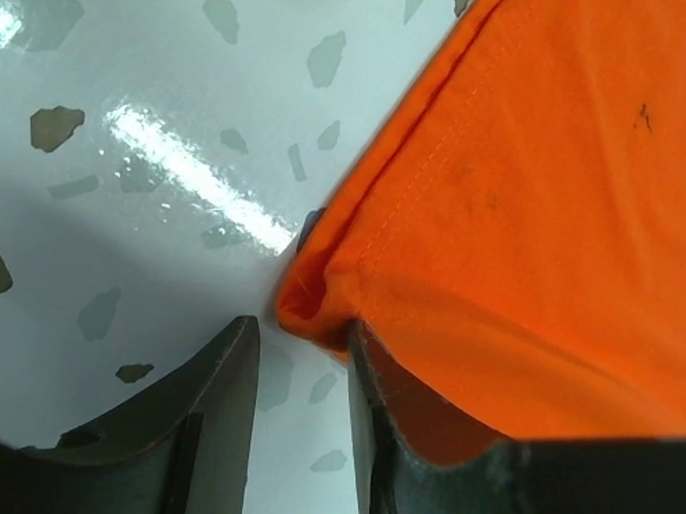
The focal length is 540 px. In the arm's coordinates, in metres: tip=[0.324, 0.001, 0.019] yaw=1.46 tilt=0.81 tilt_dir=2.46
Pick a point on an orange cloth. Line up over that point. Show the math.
Orange cloth: pixel (545, 234)
Where the gripper would land: (290, 323)
Gap right in the picture ≈ 0.111 m
Gap up in the picture ≈ 0.016 m
Picture right, in the arm's axes = (cos(yaw), sin(yaw)) = (cos(1.46), sin(1.46)) = (0.111, 0.994)
Picture up, in the arm's axes = (-sin(yaw), cos(yaw)) = (-0.994, 0.111)
Move = gap right × picture right + gap up × picture up = 0.111 × (0.111, 0.994) + 0.016 × (-0.994, 0.111) = (-0.004, 0.112) m
Goal = tip + move = (0.324, 0.001) + (-0.004, 0.112) = (0.320, 0.113) m
Distance to move = √((-0.004)² + 0.112²) = 0.112 m
Lined up already (within 0.02 m)? 0.112 ≥ 0.02, so no
